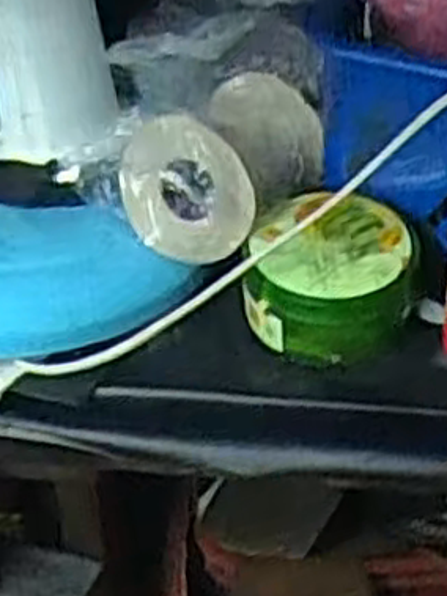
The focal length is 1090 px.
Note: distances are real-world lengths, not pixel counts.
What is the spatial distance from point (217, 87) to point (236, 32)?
0.128 feet

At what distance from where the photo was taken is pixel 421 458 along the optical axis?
614 mm

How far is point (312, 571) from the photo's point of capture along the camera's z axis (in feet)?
3.143

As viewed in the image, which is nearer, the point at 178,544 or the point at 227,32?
the point at 227,32

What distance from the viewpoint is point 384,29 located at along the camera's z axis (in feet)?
2.264

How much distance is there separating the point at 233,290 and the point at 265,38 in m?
0.174

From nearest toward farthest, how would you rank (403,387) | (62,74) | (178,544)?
(403,387), (62,74), (178,544)

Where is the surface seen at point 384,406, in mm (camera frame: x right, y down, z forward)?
(93, 63, 626)

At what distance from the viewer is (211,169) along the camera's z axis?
2.065ft

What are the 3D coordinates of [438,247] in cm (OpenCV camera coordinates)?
(13.7, -3.2, 69.7)

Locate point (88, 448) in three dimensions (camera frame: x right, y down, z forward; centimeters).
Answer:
(-8.0, 9.1, 65.6)

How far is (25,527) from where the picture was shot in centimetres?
103.2

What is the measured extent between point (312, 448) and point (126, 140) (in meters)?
0.210

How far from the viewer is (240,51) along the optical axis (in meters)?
0.701

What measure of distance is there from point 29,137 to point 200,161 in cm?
14.8

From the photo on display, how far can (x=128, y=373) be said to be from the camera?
63.7cm

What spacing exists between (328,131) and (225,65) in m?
0.077

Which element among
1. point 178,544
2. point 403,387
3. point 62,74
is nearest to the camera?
point 403,387

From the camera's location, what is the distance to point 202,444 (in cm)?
63.0

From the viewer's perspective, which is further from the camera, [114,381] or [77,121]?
[77,121]

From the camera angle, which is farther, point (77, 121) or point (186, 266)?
point (77, 121)

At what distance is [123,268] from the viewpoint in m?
0.656

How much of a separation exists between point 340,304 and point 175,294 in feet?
0.336
